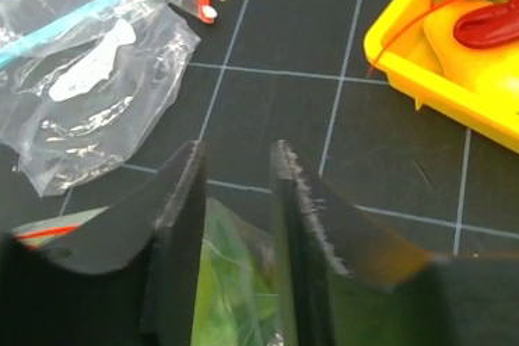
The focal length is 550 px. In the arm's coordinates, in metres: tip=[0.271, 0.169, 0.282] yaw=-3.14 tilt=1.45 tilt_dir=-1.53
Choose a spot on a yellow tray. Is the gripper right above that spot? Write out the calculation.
Yellow tray: pixel (427, 93)
Spot straight below the gripper: (356, 325)
Gap right in the image ≈ 0.070 m
Gap up in the image ≈ 0.142 m
Image right, in the arm's axes = (cos(yaw), sin(yaw)) = (cos(-3.14), sin(-3.14)) = (-1.000, -0.002)
Image up, in the arm's axes = (-sin(yaw), cos(yaw)) = (0.002, -1.000)
Move = gap right * image right + gap up * image up = 0.070 * (-1.000, -0.002) + 0.142 * (0.002, -1.000) = (-0.070, -0.142) m
Target = tip + move = (0.271, 0.169) + (-0.070, -0.142) = (0.201, 0.027) m
Length of the move = sqrt((-0.070)^2 + (-0.142)^2) = 0.158 m
Lined up (within 0.02 m)? 0.158 >= 0.02, so no
